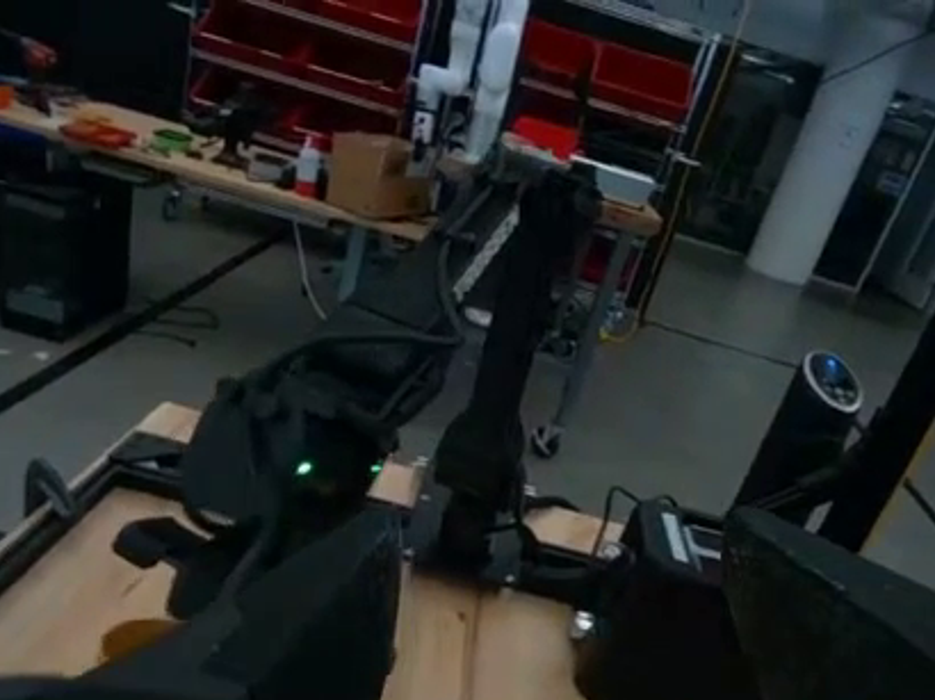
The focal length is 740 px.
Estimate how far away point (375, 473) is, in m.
0.454
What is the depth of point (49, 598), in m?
0.613
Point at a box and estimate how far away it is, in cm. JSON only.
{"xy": [372, 190], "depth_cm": 269.7}
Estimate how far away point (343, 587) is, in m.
0.079
